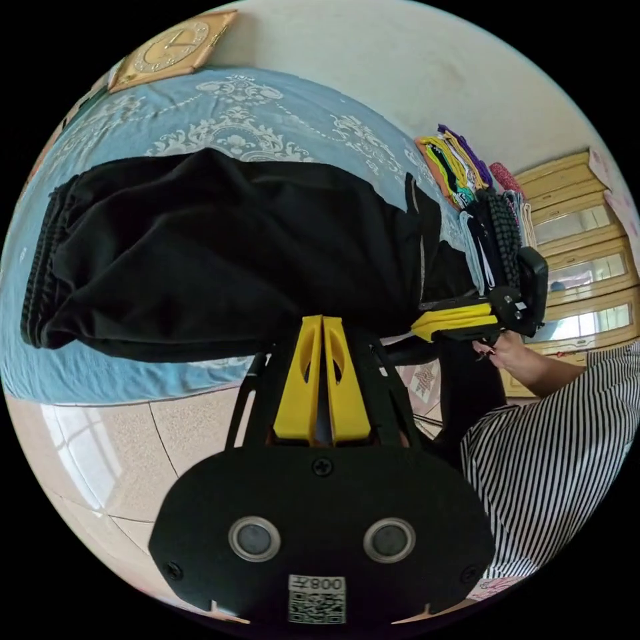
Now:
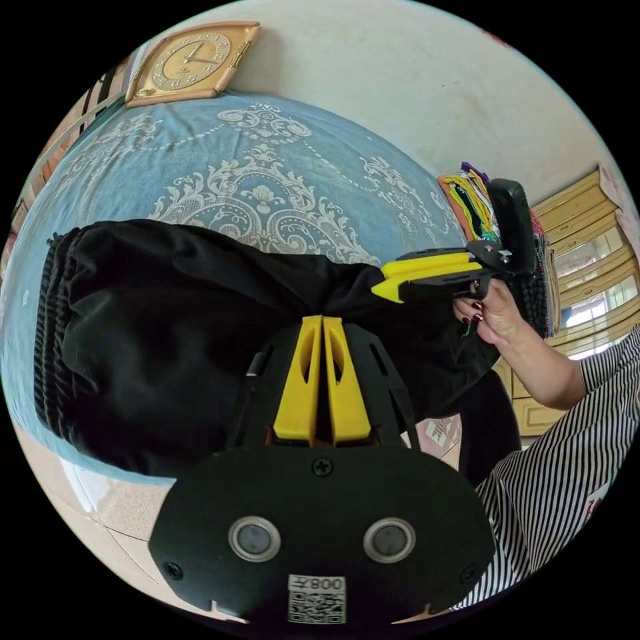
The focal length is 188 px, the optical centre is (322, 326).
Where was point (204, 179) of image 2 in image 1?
[185, 133]
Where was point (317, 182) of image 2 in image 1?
[285, 132]
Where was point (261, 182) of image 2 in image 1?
[234, 133]
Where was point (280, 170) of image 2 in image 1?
[252, 124]
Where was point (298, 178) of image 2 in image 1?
[268, 129]
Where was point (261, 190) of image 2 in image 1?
[235, 138]
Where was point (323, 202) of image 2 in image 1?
[290, 146]
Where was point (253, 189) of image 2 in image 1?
[227, 137]
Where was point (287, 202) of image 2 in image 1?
[256, 146]
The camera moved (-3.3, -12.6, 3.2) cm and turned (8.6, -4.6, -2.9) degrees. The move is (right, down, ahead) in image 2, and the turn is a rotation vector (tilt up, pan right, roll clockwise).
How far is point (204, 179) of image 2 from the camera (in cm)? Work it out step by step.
In image 1: (185, 133)
Lens distortion: too large to triangulate
Depth by eye ≈ 28.4 cm
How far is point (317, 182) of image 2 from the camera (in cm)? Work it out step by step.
In image 1: (285, 132)
Lens distortion: too large to triangulate
Depth by eye ≈ 42.3 cm
